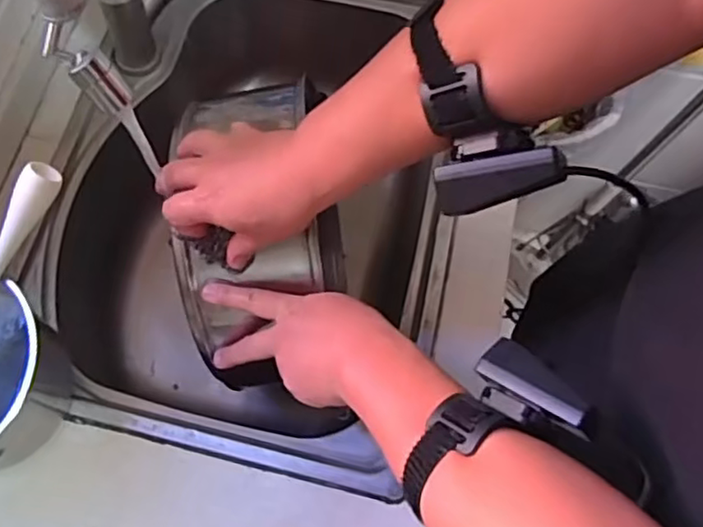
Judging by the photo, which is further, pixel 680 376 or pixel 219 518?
pixel 219 518

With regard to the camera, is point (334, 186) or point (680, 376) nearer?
point (680, 376)

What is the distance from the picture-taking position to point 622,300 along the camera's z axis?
461mm

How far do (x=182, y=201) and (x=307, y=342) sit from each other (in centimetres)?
14.4

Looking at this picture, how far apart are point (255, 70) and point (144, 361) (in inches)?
16.61

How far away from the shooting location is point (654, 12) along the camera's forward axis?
1.005 feet

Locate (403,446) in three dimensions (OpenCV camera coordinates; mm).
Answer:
(29, 106, 371)

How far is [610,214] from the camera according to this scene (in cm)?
125.0

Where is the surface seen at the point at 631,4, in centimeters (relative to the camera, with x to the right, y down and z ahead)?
(12.5, -11.7, 30.6)

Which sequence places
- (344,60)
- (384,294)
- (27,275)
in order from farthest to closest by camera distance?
(344,60)
(384,294)
(27,275)

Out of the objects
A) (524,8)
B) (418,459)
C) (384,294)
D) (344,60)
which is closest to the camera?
(524,8)

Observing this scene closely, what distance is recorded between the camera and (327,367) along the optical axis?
466 millimetres

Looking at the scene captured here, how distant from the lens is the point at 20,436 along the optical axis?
0.551m

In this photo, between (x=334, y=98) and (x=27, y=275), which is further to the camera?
(x=27, y=275)

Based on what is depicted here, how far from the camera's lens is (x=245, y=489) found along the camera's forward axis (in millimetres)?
567

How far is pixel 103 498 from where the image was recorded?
1.797ft

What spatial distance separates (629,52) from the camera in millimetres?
324

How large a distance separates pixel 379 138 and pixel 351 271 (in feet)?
2.001

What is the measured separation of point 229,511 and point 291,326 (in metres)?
0.193

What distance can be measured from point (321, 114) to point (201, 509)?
1.206 ft

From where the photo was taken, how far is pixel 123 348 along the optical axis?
30.83 inches

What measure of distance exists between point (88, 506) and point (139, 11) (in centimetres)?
50.9

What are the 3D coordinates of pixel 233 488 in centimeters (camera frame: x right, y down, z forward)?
(-10.8, 20.5, 56.7)
